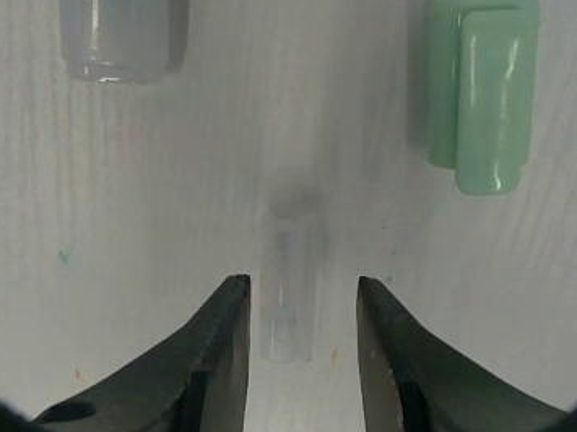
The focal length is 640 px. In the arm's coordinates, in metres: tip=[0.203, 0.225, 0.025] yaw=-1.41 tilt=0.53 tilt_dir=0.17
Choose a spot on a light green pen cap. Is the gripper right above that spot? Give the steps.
Light green pen cap: pixel (483, 28)
Where the gripper would land: (304, 257)
Offset right in the image: about 0.039 m
Offset up in the image: about 0.059 m
Image right, in the arm's axes = (cos(yaw), sin(yaw)) = (cos(-1.41), sin(-1.41)) = (0.160, -0.987)
Image up, in the arm's axes = (-sin(yaw), cos(yaw)) = (0.987, 0.160)
Move = offset right * image right + offset up * image up = 0.039 * (0.160, -0.987) + 0.059 * (0.987, 0.160) = (0.064, -0.029) m
New position = tip + move = (0.203, 0.225) + (0.064, -0.029) = (0.267, 0.196) m
Distance to move = sqrt(0.064^2 + (-0.029)^2) = 0.070 m
Lined up (within 0.02 m)? 0.070 >= 0.02, so no
